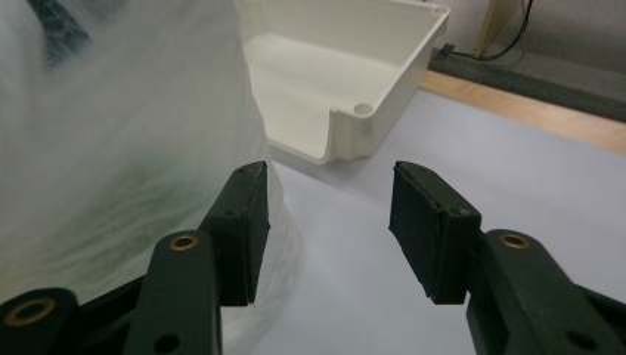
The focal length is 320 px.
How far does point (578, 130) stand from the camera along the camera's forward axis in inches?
13.60

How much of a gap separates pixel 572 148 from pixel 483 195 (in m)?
0.109

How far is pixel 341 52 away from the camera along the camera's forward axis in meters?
0.451

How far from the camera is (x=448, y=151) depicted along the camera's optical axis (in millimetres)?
327

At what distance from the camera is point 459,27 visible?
166.6cm

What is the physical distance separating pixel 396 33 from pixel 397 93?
5.01 inches

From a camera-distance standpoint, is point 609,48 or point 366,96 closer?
point 366,96

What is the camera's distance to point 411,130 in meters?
0.350

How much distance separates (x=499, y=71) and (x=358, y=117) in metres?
1.472

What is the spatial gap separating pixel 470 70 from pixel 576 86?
41.2 centimetres

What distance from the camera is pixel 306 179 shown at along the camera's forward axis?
1.087 ft

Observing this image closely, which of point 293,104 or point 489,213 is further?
point 293,104

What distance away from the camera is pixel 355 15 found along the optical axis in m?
0.404

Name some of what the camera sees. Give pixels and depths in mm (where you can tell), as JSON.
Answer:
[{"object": "bin", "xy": [332, 67], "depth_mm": 437}, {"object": "bag", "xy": [111, 133]}]

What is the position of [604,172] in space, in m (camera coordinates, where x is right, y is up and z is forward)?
(0.267, 0.004, 0.291)

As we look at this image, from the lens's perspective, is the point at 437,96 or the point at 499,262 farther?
the point at 437,96

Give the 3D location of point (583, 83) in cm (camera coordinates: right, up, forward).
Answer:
(112.1, 38.6, 131.5)

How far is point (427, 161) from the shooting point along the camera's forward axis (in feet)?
1.058
